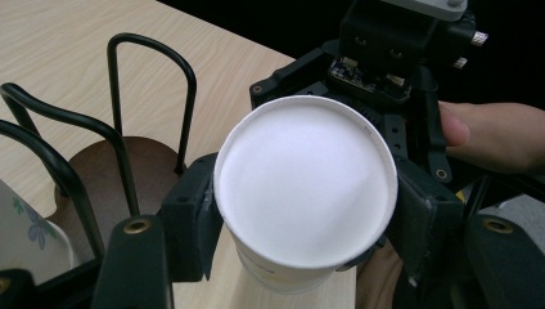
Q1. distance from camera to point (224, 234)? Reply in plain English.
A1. The depth is 256 mm.

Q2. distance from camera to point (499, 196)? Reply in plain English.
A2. The depth is 1238 mm.

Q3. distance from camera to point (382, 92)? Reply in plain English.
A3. The depth is 158 mm.

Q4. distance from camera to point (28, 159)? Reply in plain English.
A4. The depth is 247 mm.

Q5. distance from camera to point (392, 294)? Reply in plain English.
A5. The depth is 333 mm.

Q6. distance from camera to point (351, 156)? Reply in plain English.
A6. The depth is 84 mm.

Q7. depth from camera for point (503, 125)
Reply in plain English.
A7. The depth is 289 mm.

